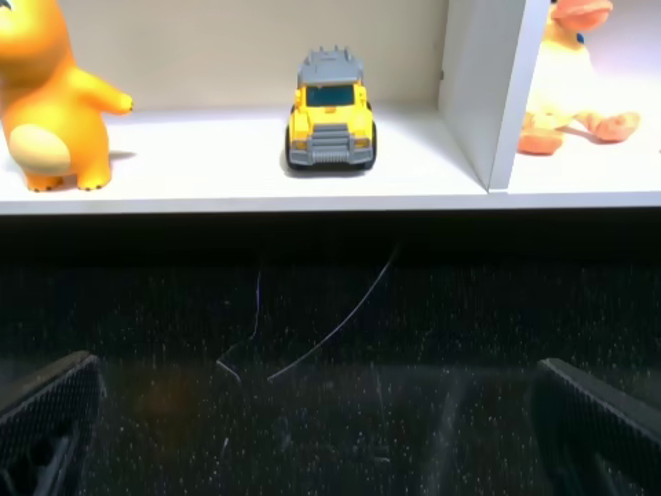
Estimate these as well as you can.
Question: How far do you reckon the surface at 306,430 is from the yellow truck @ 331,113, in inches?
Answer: Around 8.2 inches, point to point.

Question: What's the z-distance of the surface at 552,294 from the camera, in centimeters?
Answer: It's about 36.4 centimeters away.

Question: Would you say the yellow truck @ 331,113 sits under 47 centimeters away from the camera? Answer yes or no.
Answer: yes

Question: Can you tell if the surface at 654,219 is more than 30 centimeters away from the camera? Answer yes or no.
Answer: yes

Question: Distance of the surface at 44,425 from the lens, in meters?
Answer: I'd estimate 0.073 meters.

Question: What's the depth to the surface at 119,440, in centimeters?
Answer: About 24.6 centimeters from the camera.

